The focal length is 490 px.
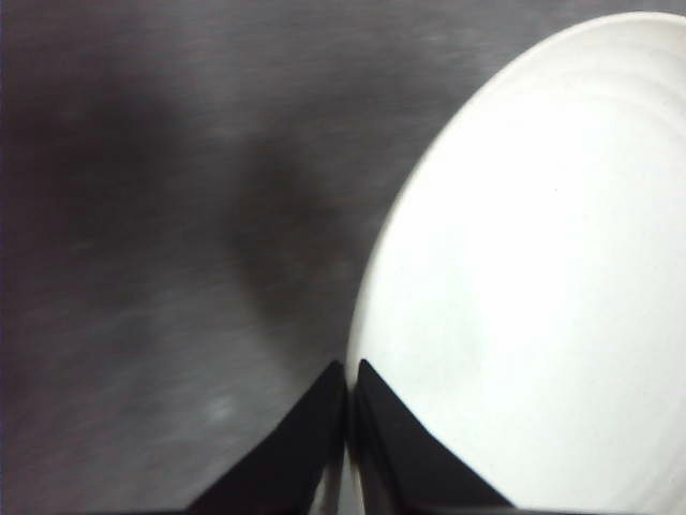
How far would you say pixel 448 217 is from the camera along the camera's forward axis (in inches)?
5.40

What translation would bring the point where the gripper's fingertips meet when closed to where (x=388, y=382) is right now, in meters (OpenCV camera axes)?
(0.009, 0.005, 0.013)

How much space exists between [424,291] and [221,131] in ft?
0.536

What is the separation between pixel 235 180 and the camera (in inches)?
9.85

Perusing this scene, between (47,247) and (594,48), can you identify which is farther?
(47,247)

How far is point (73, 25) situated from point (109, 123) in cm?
5.2

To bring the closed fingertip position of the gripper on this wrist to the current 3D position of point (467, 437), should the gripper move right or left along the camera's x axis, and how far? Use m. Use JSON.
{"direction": "right", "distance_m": 0.035}

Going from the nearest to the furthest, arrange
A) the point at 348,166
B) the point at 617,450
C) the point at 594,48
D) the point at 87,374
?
the point at 594,48 < the point at 617,450 < the point at 87,374 < the point at 348,166

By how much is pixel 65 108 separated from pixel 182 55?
0.063m

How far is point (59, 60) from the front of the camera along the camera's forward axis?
22.9 centimetres

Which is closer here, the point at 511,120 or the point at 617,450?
the point at 511,120

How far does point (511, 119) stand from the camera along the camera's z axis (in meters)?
0.137

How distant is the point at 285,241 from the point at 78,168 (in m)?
0.100

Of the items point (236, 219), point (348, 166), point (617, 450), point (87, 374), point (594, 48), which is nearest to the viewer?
point (594, 48)

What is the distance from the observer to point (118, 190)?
22.7 cm

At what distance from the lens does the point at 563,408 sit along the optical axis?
166 millimetres

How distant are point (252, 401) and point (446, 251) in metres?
0.137

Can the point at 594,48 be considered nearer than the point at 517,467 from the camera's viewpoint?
Yes

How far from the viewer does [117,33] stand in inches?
9.53

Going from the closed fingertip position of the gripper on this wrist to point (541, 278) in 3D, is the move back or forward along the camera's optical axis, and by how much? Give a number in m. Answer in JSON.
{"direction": "forward", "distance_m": 0.032}

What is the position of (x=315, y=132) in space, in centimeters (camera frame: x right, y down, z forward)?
(-2.0, -7.1, 27.5)

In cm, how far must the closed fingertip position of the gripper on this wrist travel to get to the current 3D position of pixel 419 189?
5.1

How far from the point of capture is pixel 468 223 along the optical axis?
14.1 centimetres

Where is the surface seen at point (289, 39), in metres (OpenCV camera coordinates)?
(-0.035, -0.126, 0.280)

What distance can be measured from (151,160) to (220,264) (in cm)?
6.0

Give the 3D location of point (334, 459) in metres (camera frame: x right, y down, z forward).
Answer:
(-0.003, 0.041, 0.099)

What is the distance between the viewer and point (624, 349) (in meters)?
0.176
